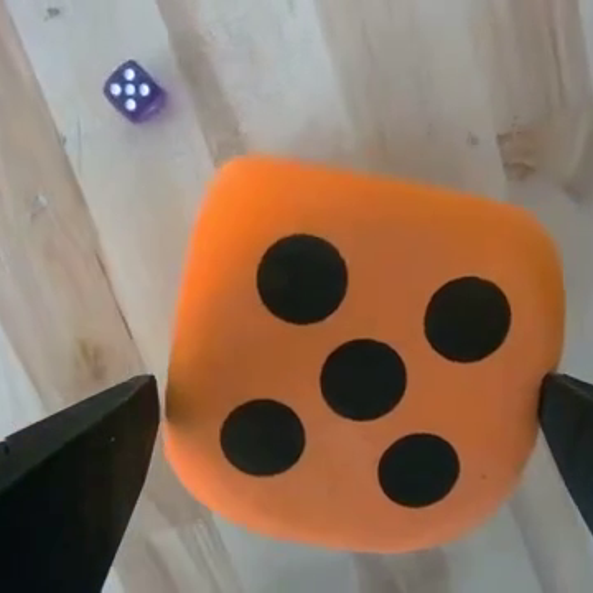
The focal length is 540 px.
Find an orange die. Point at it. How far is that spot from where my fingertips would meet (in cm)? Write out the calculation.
Where the fingertips would meet: at (353, 394), depth ≈ 11.0 cm
Orange die: at (364, 396), depth ≈ 9.8 cm
Ahead = object depth - fingertip depth = 9.8 - 11.0 = -1.2 cm
Right of the fingertips ≈ 0.1 cm
Down from the fingertips ≈ -0.2 cm
Distance = sqrt(ahead^2 + right^2 + down^2) = sqrt((-1.2)^2 + 0.1^2 + (-0.2)^2) = 1.2 cm
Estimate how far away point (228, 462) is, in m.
0.10
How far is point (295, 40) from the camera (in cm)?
16.2
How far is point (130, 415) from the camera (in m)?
0.09
